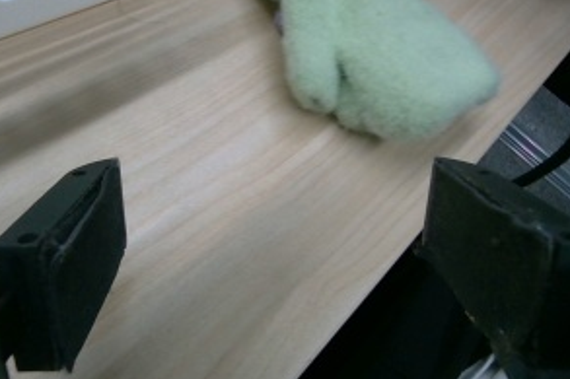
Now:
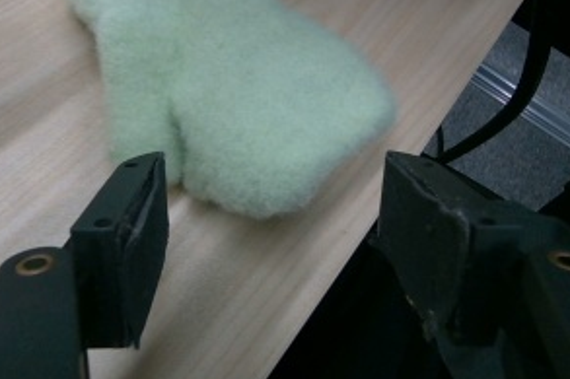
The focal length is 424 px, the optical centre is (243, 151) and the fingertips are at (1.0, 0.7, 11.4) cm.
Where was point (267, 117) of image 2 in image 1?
[416, 66]
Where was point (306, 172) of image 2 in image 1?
[444, 107]
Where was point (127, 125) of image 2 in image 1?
[308, 59]
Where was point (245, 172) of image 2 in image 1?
[399, 102]
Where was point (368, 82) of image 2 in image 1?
[479, 59]
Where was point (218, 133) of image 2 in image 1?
[380, 72]
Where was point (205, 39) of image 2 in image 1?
[365, 8]
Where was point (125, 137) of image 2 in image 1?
[307, 67]
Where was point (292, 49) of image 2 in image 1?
[428, 26]
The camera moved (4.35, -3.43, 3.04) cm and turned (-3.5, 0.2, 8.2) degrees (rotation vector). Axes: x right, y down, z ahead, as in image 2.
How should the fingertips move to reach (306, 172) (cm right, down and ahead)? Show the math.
In image 1: (444, 107)
Lens distortion: small
Corrected for the turn = (444, 107) rotated by (3.5, -0.2, -8.2) degrees = (434, 52)
Parallax in x = 434 - 306 = 128 px
Pixels from centre = 434 - 243 = 191 px
Depth = (focal length * move right - pixels from centre * move ahead) / parallax = (424 * 4.35 - 191 * 3.04) / 128 = (1844.4 - 580.64) / 128 = 1263.76 / 128 = 9.9 cm
Right of the camera = (x - centre x) * depth / focal length = (306 - 243) * 9.9 / 424 = 1.5 cm
Down from the camera = (y - centre y) * depth / focal length = (172 - 151) * 9.9 / 424 = 0.5 cm
Offset = (right, down, depth) - fingertips = (1.5, 0.5, 9.9) - (1.0, 0.7, 11.4) = (0.5, -0.2, -1.5) cm
Between the fingers? yes
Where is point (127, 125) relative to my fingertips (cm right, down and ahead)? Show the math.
In image 1: (308, 59)
Lens distortion: small
Corrected for the turn = (308, 59) rotated by (3.5, -0.2, -8.2) degrees = (292, 23)
Parallax in x = 292 - 127 = 165 px
Pixels from centre = 292 - 243 = 49 px
Depth = (focal length * move right - pixels from centre * move ahead) / parallax = (424 * 4.35 - 49 * 3.04) / 165 = (1844.4 - 148.96) / 165 = 1695.44 / 165 = 10.3 cm
Right of the camera = (x - centre x) * depth / focal length = (127 - 243) * 10.3 / 424 = -2.8 cm
Down from the camera = (y - centre y) * depth / focal length = (125 - 151) * 10.3 / 424 = -0.6 cm
Offset = (right, down, depth) - fingertips = (-2.8, -0.6, 10.3) - (1.0, 0.7, 11.4) = (-3.8, -1.3, -1.1) cm
Between the fingers? maybe
